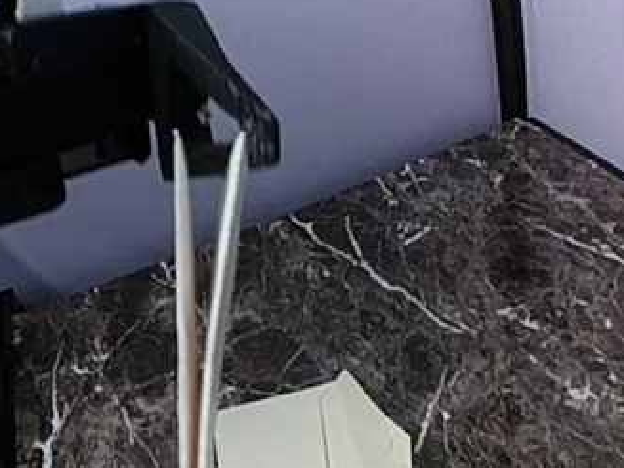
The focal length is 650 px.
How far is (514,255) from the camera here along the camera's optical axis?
65.2 centimetres

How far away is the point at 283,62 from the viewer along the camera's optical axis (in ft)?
2.430

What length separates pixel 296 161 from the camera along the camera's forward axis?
81.1cm

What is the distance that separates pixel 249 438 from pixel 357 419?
90 mm

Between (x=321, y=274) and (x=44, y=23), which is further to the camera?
(x=321, y=274)

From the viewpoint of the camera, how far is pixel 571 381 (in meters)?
0.514

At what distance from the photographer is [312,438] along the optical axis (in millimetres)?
516

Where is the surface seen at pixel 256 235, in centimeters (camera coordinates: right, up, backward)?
(-6.4, -0.2, -75.6)

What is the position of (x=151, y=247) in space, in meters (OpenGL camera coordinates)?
(-0.198, -0.018, -0.796)

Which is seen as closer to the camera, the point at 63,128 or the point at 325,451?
the point at 63,128

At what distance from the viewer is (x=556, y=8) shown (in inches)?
29.45

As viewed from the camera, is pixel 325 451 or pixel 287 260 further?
pixel 287 260

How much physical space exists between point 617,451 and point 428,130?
20.70 inches

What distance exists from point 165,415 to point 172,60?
0.425 metres

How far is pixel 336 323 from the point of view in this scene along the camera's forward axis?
62.2cm

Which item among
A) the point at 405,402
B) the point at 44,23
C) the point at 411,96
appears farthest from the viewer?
the point at 411,96

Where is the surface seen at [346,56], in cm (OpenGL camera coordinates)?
(4.4, 21.2, -77.0)

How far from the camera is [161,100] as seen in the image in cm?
22.7

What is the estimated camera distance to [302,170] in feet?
2.692

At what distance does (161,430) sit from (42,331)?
219 millimetres

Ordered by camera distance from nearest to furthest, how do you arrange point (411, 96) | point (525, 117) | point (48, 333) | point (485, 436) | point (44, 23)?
point (44, 23), point (485, 436), point (48, 333), point (411, 96), point (525, 117)

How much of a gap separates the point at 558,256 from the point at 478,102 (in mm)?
328

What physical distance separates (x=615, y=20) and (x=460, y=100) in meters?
0.262
